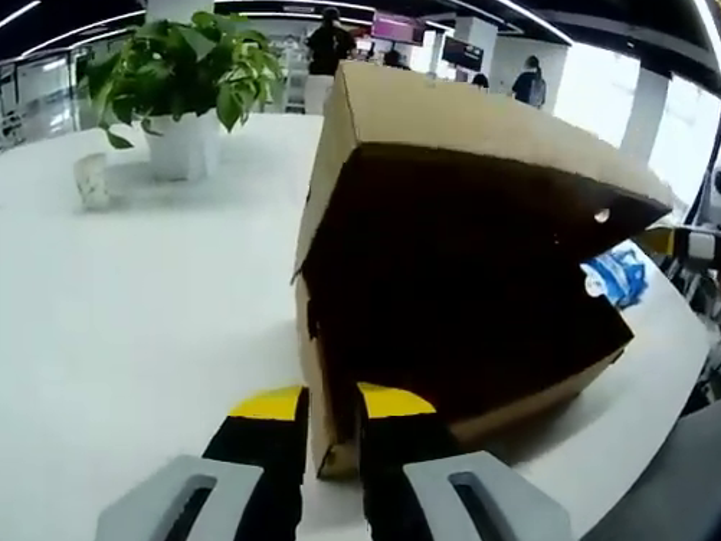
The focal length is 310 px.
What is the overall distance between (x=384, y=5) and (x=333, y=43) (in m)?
4.379

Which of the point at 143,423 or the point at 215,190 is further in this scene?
the point at 215,190

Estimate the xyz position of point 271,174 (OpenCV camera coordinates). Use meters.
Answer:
(-0.162, -0.175, 0.522)

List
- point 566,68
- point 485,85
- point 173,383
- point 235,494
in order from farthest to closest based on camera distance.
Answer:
1. point 566,68
2. point 485,85
3. point 173,383
4. point 235,494

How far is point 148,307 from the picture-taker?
25.0 centimetres

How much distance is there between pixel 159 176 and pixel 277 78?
286mm

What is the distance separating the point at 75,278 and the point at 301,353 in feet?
0.975

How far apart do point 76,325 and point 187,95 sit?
13.29 inches

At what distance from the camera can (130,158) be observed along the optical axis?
0.516 m

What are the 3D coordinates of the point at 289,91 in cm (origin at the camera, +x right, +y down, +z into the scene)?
(-67.2, -177.2, 259.0)

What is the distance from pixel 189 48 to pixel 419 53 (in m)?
6.258

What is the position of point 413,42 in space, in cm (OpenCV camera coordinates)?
(65.9, -251.6, 267.3)

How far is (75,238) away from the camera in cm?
29.5

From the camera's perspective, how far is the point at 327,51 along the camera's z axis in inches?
86.10

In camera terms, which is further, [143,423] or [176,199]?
[176,199]

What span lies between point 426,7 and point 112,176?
702.9 centimetres

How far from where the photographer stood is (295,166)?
56.5 centimetres

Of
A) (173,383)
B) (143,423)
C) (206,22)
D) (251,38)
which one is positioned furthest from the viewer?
(251,38)

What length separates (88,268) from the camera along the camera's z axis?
0.865ft

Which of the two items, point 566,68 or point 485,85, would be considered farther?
point 566,68

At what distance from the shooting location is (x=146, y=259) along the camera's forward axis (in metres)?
0.298

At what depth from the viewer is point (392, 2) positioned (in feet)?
14.810

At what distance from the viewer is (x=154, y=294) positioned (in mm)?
265
